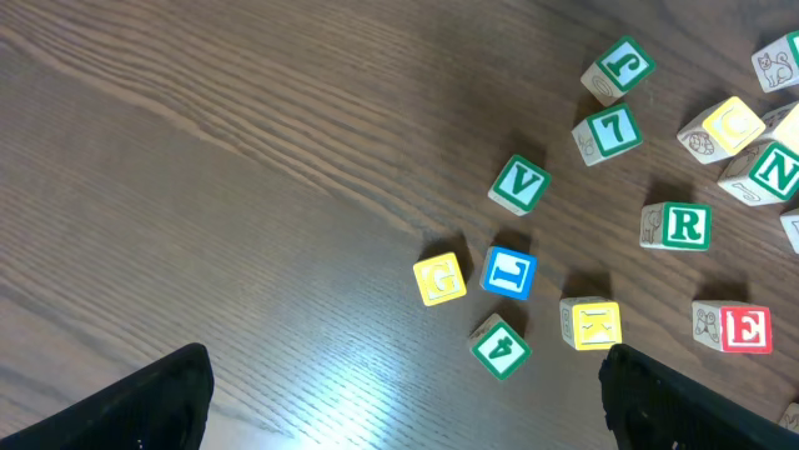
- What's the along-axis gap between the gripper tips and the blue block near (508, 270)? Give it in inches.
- Close to 6.3 inches.
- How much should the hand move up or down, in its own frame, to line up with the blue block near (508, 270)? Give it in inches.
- The TCP, moving up or down in the tool frame to center on the blue block near (508, 270), needs to go 2.9 inches down.
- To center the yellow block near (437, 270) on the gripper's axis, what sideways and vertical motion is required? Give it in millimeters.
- The gripper should go 24 millimeters to the right and 77 millimeters down.
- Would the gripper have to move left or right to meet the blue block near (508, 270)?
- The answer is right.
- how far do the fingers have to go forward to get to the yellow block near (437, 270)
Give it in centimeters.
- 16.4 centimeters ahead.
